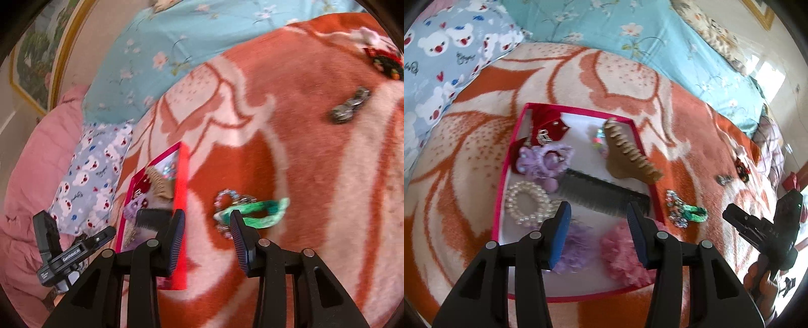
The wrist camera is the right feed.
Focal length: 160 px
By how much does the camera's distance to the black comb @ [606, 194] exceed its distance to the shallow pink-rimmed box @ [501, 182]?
approx. 2.2 inches
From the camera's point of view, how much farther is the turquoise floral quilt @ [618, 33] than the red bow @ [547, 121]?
approx. 4.5 inches
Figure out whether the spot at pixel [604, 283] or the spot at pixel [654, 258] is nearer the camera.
the spot at pixel [654, 258]
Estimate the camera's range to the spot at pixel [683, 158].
approx. 13.7 inches
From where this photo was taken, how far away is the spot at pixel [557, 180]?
approx. 7.4 inches
